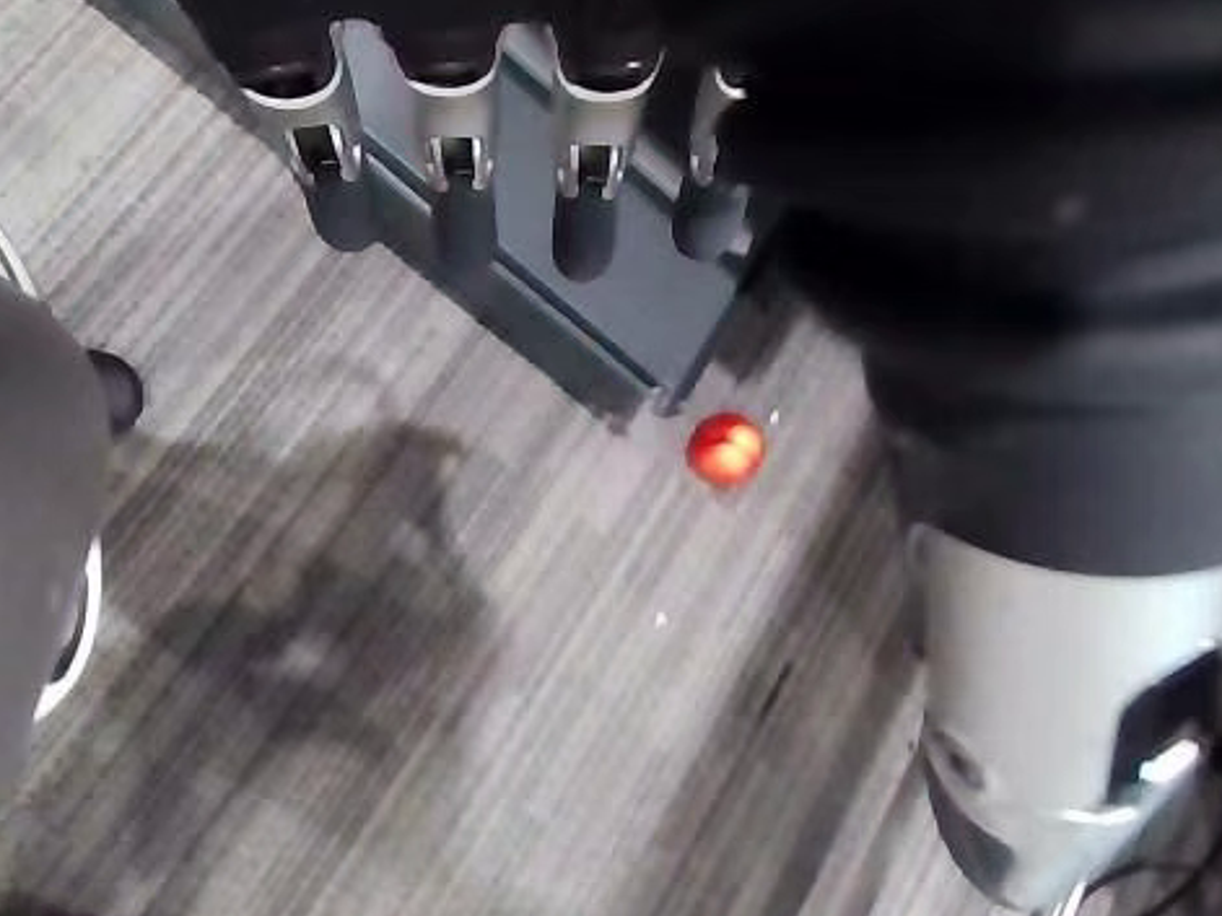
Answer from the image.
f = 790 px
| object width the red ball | 2.5 inches |
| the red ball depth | 25.3 inches |
